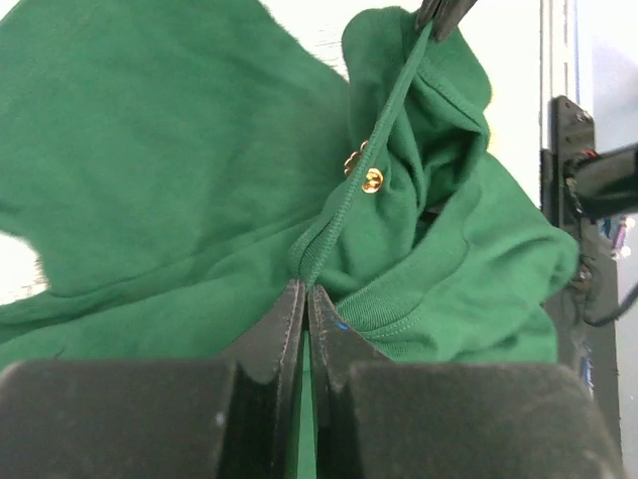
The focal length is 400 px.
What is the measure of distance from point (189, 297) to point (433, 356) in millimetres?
112

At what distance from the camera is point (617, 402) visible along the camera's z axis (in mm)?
381

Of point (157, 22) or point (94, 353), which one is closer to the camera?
point (94, 353)

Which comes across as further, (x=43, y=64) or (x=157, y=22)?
(x=157, y=22)

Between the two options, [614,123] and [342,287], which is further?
[614,123]

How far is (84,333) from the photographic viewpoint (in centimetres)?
15.8

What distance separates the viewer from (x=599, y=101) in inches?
18.66

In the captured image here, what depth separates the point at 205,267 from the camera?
192 millimetres

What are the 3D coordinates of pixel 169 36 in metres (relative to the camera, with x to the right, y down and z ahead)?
(-0.079, -0.107, 0.206)

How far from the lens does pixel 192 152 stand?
202 millimetres

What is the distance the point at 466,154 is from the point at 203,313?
5.96 inches

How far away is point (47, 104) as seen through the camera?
17.1 centimetres

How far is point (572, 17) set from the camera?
0.47 meters

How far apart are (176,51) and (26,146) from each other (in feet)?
0.29

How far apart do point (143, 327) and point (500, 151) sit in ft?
1.04

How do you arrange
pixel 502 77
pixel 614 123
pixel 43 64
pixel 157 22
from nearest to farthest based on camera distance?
pixel 43 64, pixel 157 22, pixel 502 77, pixel 614 123

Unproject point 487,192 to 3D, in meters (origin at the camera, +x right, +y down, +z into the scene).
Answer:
(0.111, -0.031, 0.263)

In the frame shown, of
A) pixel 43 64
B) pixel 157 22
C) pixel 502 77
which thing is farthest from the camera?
pixel 502 77

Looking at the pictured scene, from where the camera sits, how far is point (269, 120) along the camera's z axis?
0.747 feet

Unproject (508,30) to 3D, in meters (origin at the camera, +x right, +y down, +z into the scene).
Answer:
(0.186, -0.204, 0.389)

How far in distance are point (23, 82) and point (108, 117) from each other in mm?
35

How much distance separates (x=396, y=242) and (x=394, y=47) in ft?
0.28

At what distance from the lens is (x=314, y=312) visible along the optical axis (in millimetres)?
112
